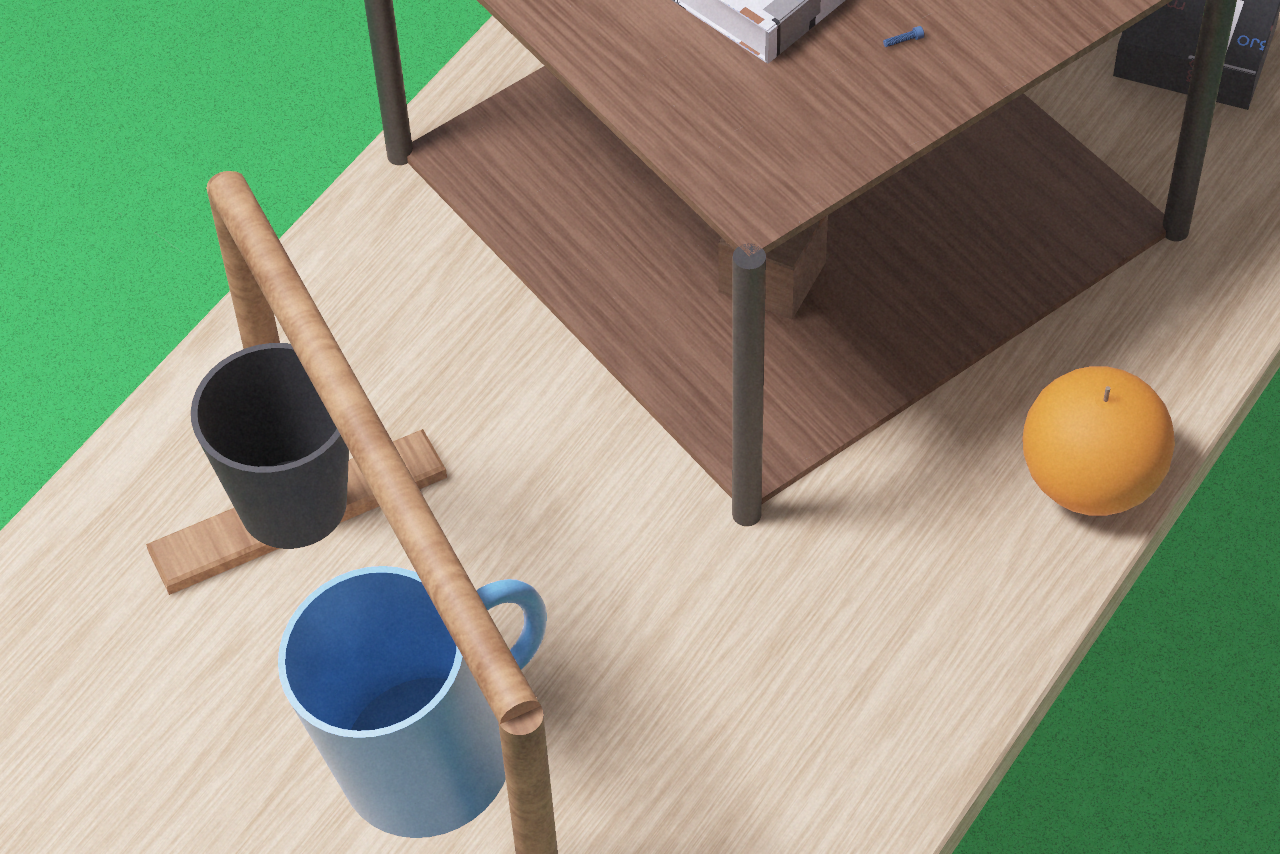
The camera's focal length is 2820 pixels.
Question: Give the depth of the bolt near column 905, row 36 relative to the camera.
(a) 2.16 metres (b) 1.39 metres (c) 0.58 metres (d) 0.90 metres
Answer: (b) 1.39 metres

Question: Which is at a greater distance from the camera, the spot at column 497, row 647 or the spot at column 1093, row 133?
(a) the spot at column 1093, row 133 (b) the spot at column 497, row 647
Answer: (a) the spot at column 1093, row 133

Question: depth of the spot at column 1134, row 722 relative to the spot at column 386, row 111, how much more
(a) 1.14 metres (b) 0.53 metres
Answer: (b) 0.53 metres

Question: Estimate the camera's range to the mug near column 384, row 677.
(a) 1.25 metres (b) 1.95 metres
Answer: (a) 1.25 metres

